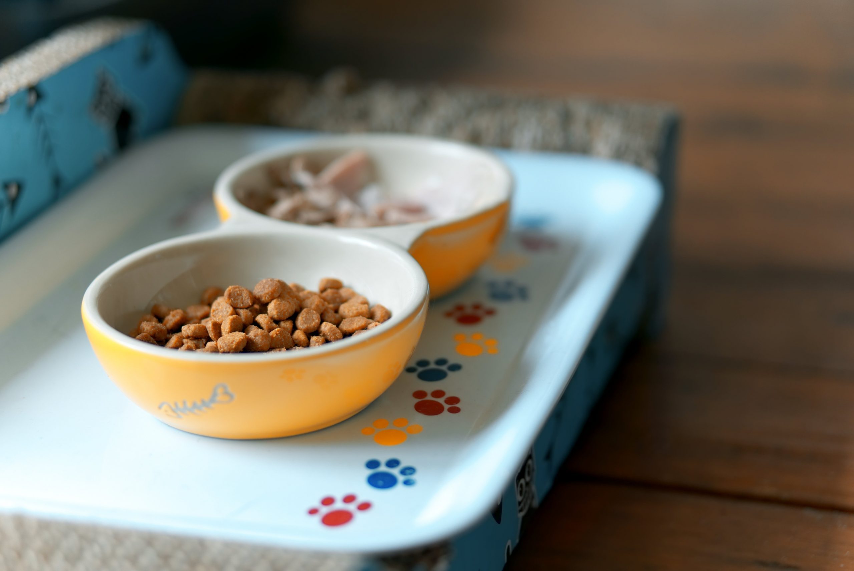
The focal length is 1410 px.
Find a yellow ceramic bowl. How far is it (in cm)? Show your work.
Pixel: (256, 375)
Edges: (90, 339), (423, 321)
Size in pixels = sqrt((423 - 90)^2 + (339 - 321)^2) = 333 px
True size ≈ 11.5 cm
Depth = focal length * true size / size in pixels = 1410 * 11.5 / 333 = 48.7 cm
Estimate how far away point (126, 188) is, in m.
0.679
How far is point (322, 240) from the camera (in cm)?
55.6
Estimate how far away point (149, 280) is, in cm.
52.9
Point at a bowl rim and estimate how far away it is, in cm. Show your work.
Pixel: (268, 356)
Edges: (81, 304), (427, 289)
Size in pixels = sqrt((427 - 81)^2 + (304 - 289)^2) = 346 px
True size ≈ 12.1 cm
Depth = focal length * true size / size in pixels = 1410 * 12.1 / 346 = 49.3 cm
